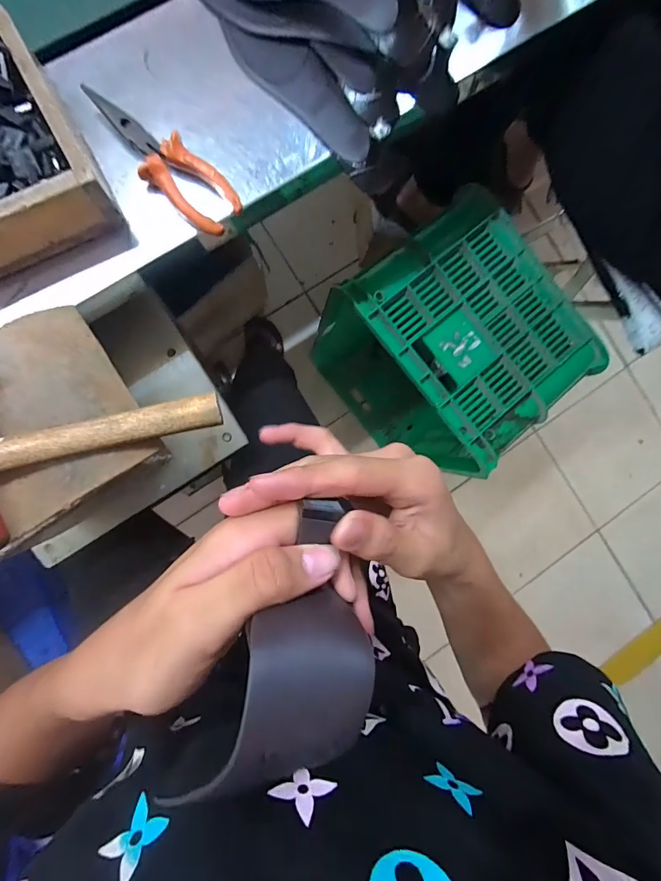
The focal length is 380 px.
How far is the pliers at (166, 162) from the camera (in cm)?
35.1
